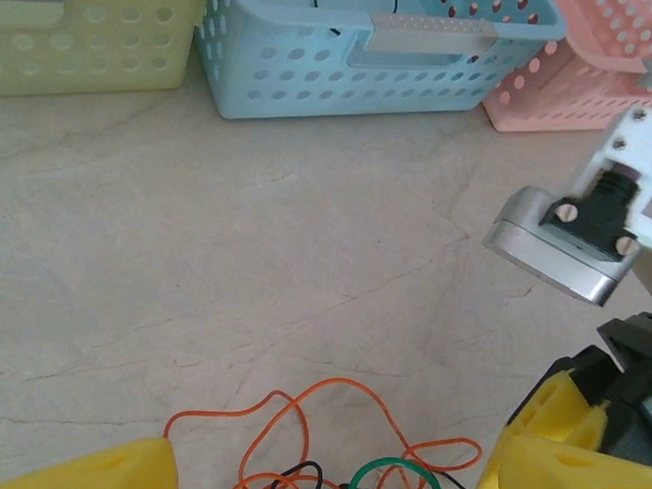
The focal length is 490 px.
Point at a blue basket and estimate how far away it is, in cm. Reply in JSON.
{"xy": [282, 57], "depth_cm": 23.4}
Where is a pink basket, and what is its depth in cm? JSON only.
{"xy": [626, 27], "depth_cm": 44.5}
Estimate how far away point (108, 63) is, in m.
0.233
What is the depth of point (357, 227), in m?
0.282
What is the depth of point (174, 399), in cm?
21.1
